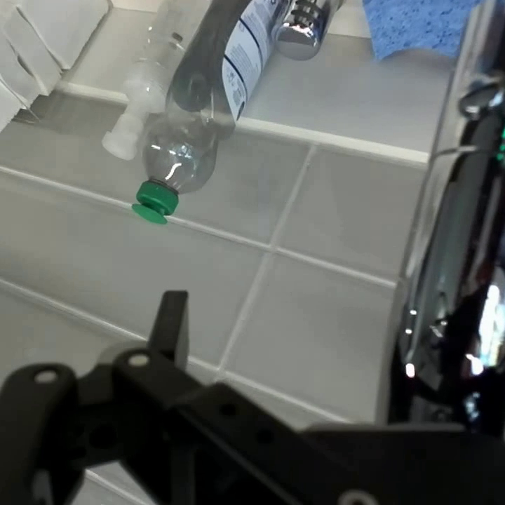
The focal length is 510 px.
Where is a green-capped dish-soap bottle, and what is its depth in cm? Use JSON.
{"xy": [229, 50], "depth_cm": 37.7}
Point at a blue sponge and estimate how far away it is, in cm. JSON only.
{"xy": [412, 23], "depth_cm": 38.9}
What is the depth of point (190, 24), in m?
0.41
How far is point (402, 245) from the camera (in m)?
0.38
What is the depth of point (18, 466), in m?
0.08
